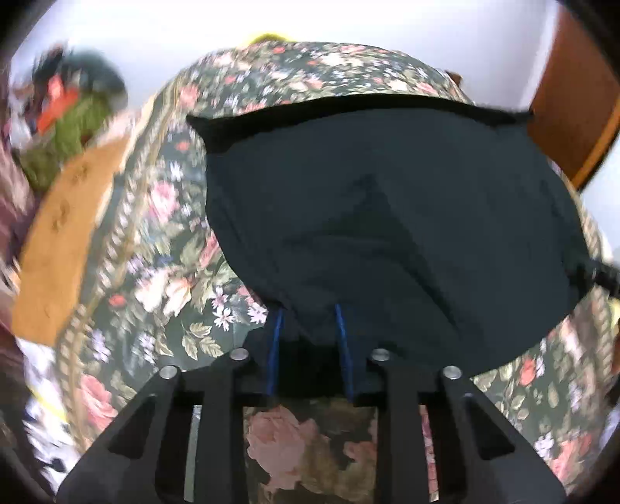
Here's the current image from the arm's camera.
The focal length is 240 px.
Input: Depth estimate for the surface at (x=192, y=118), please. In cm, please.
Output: 34.3 centimetres.
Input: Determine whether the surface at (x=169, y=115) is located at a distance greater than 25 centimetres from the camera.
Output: Yes.
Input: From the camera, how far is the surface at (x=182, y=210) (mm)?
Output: 279 millimetres.
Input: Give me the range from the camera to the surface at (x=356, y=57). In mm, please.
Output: 421 millimetres.
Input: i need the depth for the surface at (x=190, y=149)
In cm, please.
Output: 31.2 centimetres.
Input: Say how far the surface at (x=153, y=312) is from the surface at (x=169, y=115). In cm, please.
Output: 38.1 centimetres.
